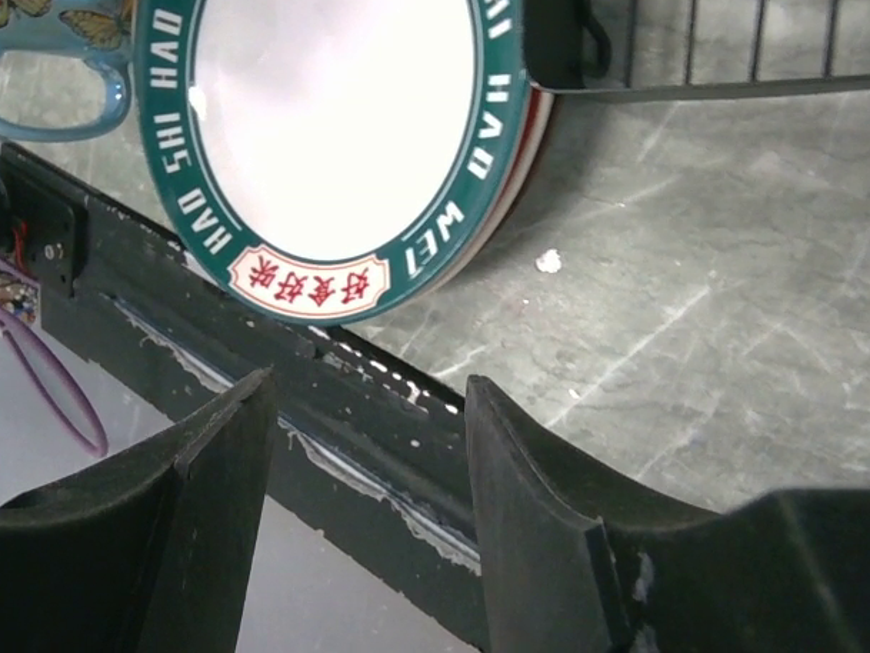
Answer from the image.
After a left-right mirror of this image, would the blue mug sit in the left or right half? Right.
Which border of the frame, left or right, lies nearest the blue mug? Left.
